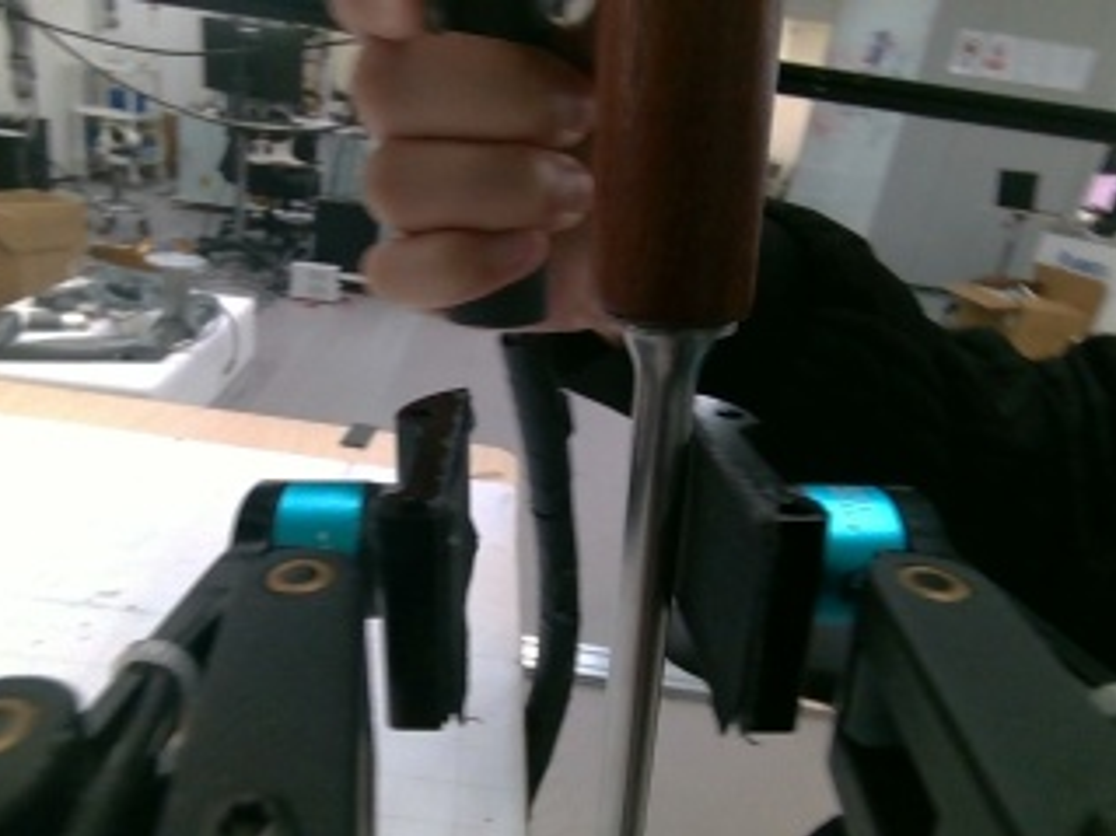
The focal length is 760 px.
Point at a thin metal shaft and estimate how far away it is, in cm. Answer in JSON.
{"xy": [666, 351], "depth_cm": 8.3}
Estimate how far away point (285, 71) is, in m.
3.503
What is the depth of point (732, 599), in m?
0.080
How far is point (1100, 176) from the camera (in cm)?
397.8
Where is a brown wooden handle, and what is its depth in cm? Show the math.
Pixel: (687, 50)
Endpoints: (596, 164), (764, 164)
Apparent size = 764 - 596 = 168 px
Physical size: about 1.7 cm
Depth = focal length * physical size / apparent size = 760 * 1.7 / 168 = 7.7 cm
